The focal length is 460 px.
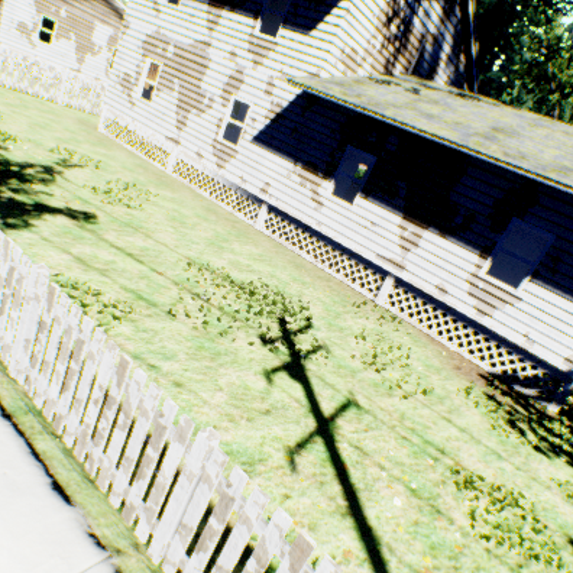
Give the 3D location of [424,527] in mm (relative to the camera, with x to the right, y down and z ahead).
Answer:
(1598, 2806, 5266)

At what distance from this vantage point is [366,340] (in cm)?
1025

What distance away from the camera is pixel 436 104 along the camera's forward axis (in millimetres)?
14053

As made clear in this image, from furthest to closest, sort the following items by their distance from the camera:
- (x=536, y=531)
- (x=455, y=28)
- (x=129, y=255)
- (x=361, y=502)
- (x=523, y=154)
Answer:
(x=455, y=28) → (x=523, y=154) → (x=129, y=255) → (x=536, y=531) → (x=361, y=502)

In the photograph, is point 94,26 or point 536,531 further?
point 94,26

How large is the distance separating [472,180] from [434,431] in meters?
6.96

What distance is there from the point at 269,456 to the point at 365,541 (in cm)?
135

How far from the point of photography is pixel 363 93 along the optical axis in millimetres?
13534

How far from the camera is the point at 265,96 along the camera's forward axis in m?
15.4

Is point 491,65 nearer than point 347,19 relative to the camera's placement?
No

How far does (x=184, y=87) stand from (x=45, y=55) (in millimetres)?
18196

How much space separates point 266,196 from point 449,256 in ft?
20.6

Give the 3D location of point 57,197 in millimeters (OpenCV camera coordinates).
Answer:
(-5201, -1986, 10471)

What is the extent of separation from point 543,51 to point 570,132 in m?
33.4

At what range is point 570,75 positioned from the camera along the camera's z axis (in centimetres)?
3735

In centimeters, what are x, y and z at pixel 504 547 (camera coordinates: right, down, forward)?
(264, 319, 553)

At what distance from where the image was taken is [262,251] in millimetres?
13586

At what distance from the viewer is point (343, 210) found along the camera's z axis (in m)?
13.9

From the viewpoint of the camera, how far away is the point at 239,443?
527 cm

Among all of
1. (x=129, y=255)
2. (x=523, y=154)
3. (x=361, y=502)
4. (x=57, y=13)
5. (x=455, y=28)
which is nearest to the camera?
(x=361, y=502)

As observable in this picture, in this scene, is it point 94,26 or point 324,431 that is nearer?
point 324,431

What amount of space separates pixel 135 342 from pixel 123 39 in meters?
17.6

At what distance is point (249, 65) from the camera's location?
51.7ft
